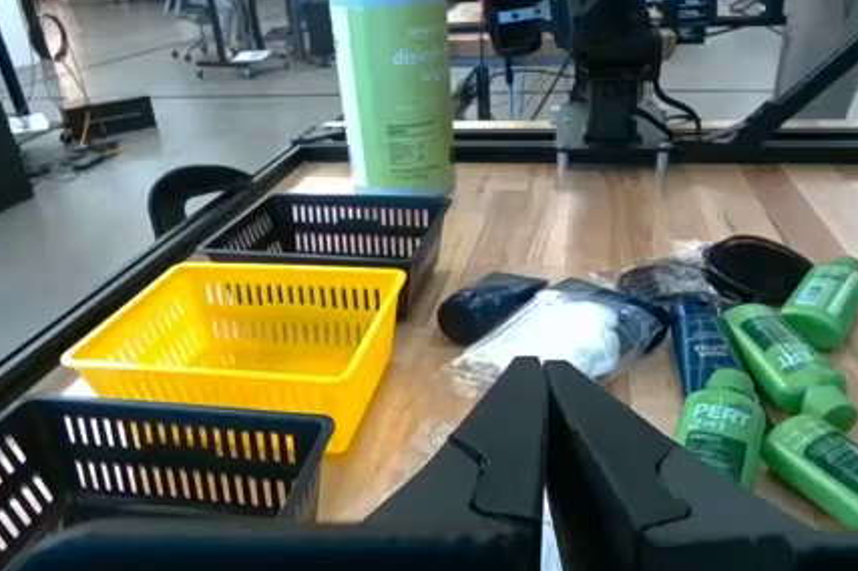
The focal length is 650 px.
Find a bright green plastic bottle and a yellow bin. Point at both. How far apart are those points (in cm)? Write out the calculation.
Bright green plastic bottle: at (724, 419), depth: about 30.2 cm
Yellow bin: at (242, 334), depth: about 42.0 cm
Offset across the image: about 26.9 cm
Depth offset = 42.0 - 30.2 = 11.8 cm
Distance = sqrt(offset across the image^2 + depth offset^2) = sqrt(26.9^2 + 11.8^2) = 29.4 cm
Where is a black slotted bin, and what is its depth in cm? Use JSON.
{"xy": [71, 461], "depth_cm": 30.8}
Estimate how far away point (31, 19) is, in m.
3.99
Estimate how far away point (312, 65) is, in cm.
569.3
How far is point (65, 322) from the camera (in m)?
0.44
